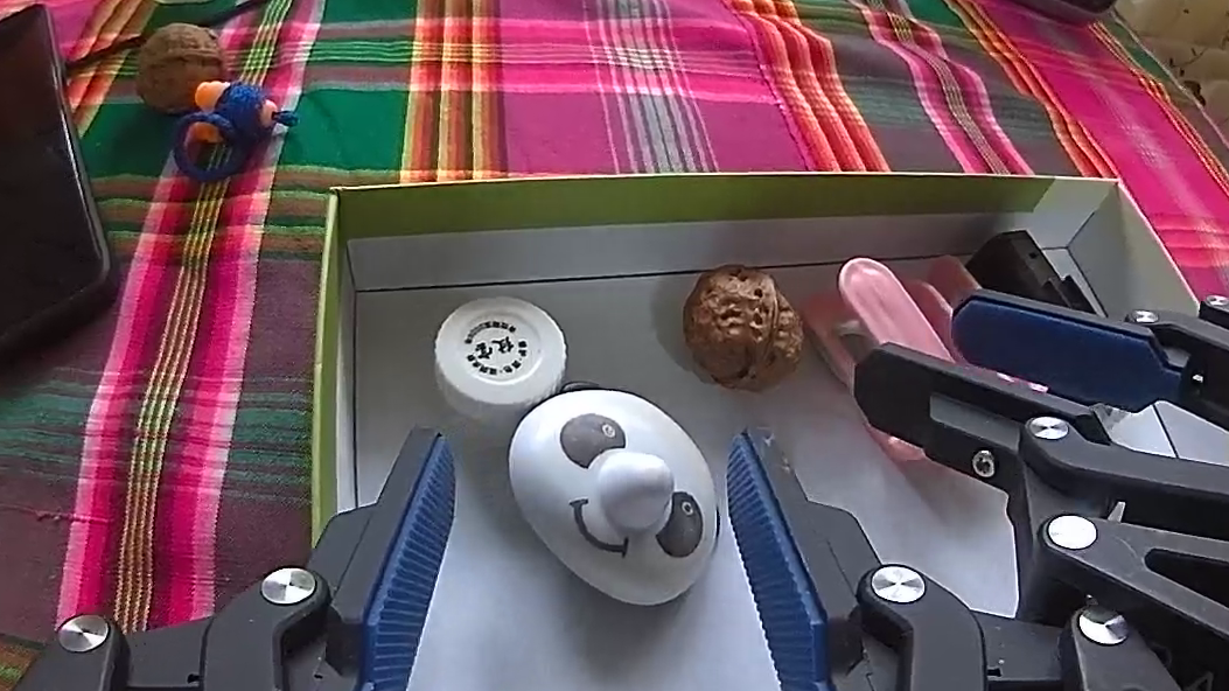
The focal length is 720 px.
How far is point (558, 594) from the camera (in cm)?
13.1
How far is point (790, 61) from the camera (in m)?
0.26
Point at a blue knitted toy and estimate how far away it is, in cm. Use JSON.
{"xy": [229, 125], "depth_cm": 17.9}
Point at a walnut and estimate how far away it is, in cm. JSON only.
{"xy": [742, 341], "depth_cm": 15.0}
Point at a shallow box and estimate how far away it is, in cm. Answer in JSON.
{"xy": [707, 189], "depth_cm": 16.2}
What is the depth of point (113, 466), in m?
0.13
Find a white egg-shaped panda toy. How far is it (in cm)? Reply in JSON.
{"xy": [614, 510], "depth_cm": 12.1}
